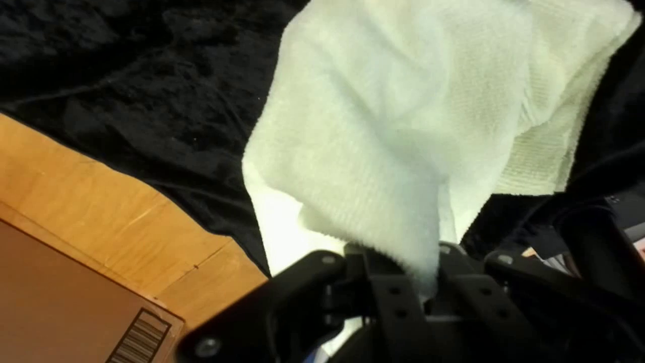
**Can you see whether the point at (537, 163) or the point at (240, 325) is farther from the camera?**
The point at (537, 163)

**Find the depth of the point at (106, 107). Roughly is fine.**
0.26 m

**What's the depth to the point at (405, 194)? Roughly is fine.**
0.13 m

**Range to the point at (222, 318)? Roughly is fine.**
0.09 m

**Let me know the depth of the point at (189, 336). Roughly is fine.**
0.09 m

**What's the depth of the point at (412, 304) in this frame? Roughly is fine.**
0.09 m

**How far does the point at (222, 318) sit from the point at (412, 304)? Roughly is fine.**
0.05 m

